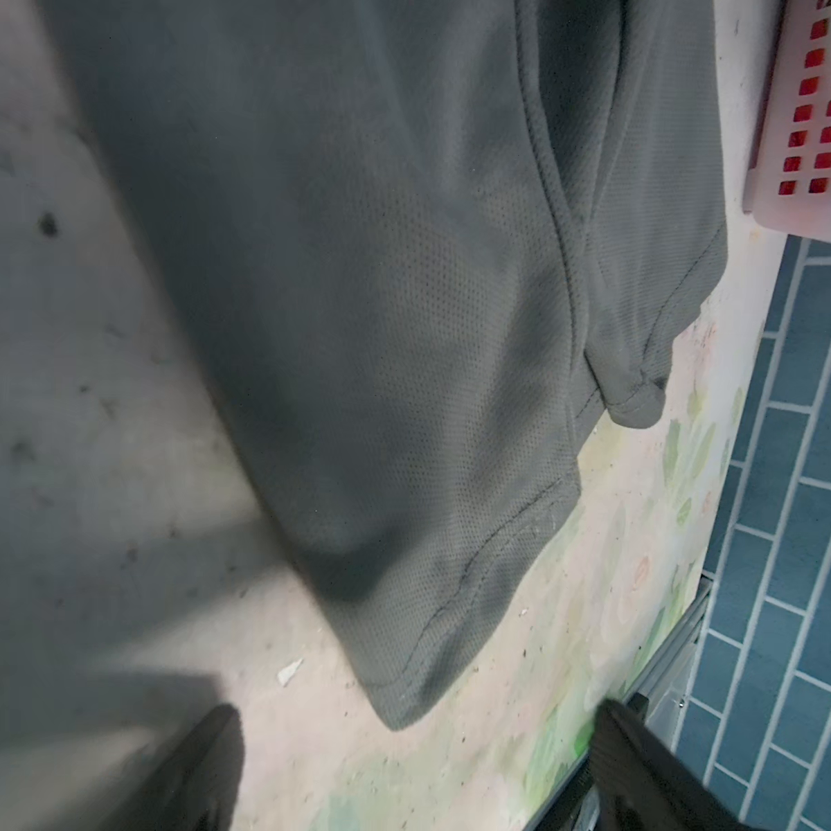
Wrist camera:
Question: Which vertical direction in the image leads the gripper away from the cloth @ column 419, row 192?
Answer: down

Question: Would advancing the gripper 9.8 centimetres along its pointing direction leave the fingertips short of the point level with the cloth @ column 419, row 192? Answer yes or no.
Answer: no

